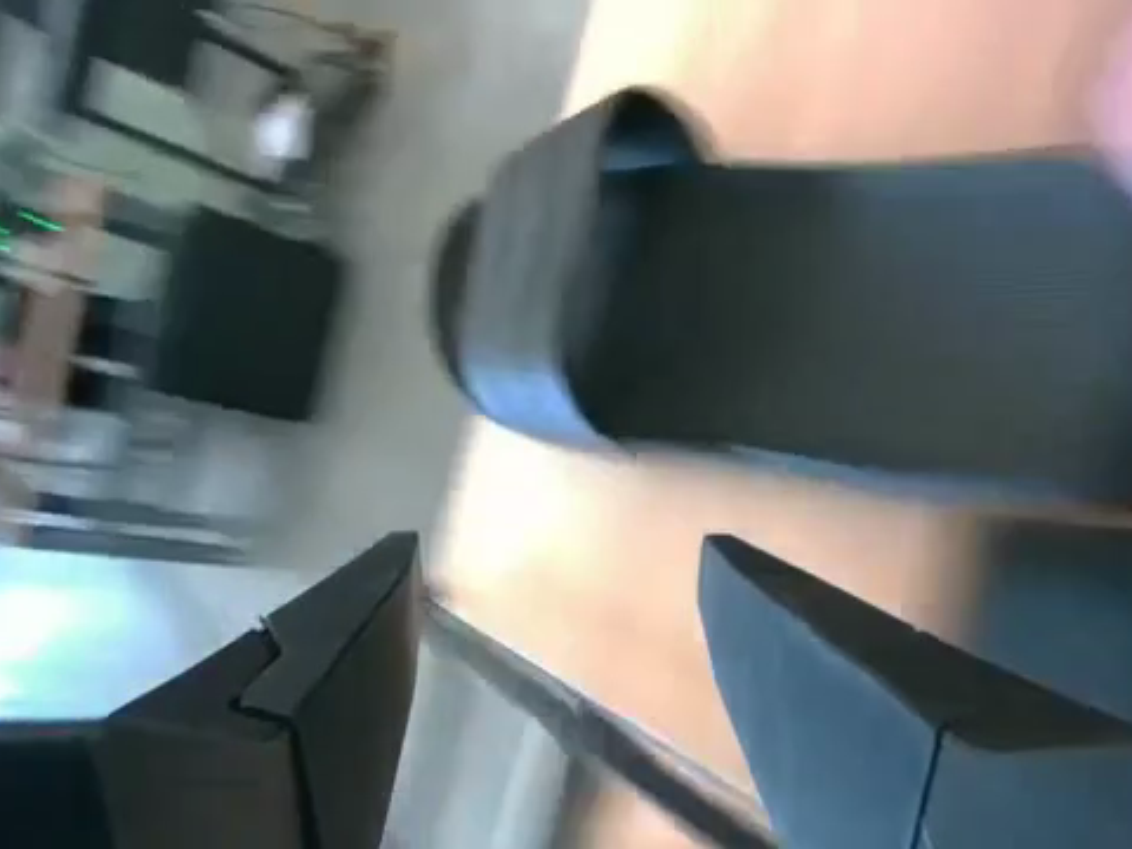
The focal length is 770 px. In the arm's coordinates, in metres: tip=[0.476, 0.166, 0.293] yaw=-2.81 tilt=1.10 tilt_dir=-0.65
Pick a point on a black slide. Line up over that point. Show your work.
Black slide: pixel (791, 307)
Where the gripper would land: (875, 660)
Offset right in the picture: about 0.002 m
Offset up in the picture: about 0.094 m
Picture right, in the arm's axes = (cos(yaw), sin(yaw)) = (cos(-2.81), sin(-2.81)) = (-0.946, -0.326)
Picture up, in the arm's axes = (-sin(yaw), cos(yaw)) = (0.326, -0.946)
Move = offset right * picture right + offset up * picture up = 0.002 * (-0.946, -0.326) + 0.094 * (0.326, -0.946) = (0.029, -0.090) m
Target = tip + move = (0.476, 0.166) + (0.029, -0.090) = (0.505, 0.076) m
Distance to move = sqrt(0.029^2 + (-0.090)^2) = 0.095 m
Lined up already (within 0.02 m)? 0.095 >= 0.02, so no
